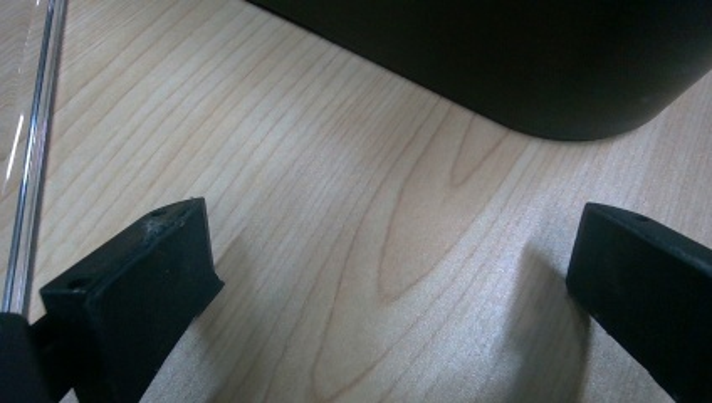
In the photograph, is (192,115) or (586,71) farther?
(192,115)

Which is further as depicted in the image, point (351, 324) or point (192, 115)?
point (192, 115)

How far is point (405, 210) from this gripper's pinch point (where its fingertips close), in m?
0.010

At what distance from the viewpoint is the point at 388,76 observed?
4.89 inches

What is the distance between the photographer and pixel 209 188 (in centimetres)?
10.6

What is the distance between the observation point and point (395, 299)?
9.3 cm

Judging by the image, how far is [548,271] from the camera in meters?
0.096

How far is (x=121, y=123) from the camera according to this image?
11.6 cm

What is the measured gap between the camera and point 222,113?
0.118 metres

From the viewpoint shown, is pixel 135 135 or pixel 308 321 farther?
pixel 135 135

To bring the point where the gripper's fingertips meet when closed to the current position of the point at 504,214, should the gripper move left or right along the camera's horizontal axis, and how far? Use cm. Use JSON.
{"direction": "right", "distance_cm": 3.2}

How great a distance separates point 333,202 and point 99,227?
66mm

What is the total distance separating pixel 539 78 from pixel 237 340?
102 millimetres

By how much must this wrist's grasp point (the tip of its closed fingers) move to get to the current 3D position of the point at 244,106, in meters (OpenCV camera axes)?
(-0.047, -0.038, 0.006)

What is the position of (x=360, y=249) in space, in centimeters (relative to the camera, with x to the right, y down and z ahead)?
(0.2, 1.3, 9.9)

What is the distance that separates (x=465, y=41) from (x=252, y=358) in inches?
3.87

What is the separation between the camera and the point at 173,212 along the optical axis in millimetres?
76

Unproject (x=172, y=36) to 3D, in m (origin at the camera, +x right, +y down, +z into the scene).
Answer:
(-0.067, -0.061, 0.132)

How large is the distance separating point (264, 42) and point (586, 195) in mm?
118

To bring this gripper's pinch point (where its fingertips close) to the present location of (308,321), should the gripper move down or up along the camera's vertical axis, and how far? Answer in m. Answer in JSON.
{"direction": "down", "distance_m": 0.023}

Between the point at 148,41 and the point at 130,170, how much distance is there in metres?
0.055

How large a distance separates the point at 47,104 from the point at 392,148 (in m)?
0.114

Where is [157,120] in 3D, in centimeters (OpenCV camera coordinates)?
(-6.4, -2.6, 11.7)

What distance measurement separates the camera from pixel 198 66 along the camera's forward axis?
0.414 feet

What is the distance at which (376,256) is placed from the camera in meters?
0.098
